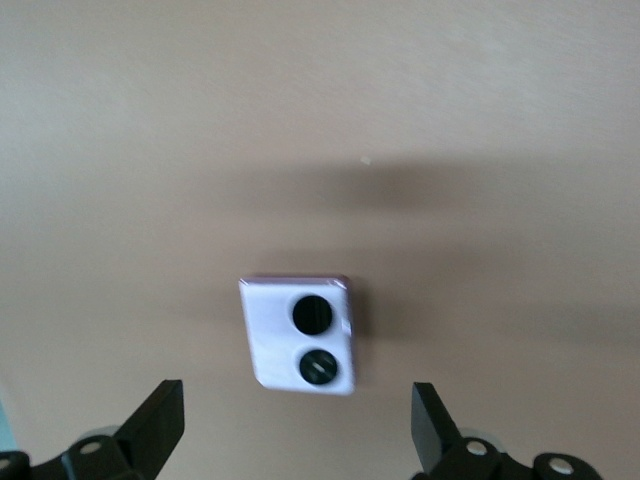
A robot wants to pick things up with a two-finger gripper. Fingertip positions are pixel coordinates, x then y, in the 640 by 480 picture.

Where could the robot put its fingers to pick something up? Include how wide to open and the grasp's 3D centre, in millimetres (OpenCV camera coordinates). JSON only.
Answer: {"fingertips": [[246, 329], [365, 333]], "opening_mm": 90, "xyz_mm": [-14, 62, 276]}

